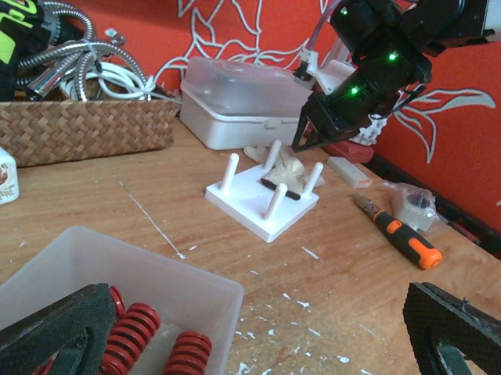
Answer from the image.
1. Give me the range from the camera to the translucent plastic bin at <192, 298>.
It's roughly 9.8 in from the lens.
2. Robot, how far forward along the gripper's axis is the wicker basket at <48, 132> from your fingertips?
Roughly 11.2 in.
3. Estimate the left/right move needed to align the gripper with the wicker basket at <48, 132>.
Best guess: 10.0 in left.
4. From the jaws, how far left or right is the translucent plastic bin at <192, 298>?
Probably 2.1 in left.
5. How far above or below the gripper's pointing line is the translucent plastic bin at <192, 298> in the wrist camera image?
Jog 4.6 in down.
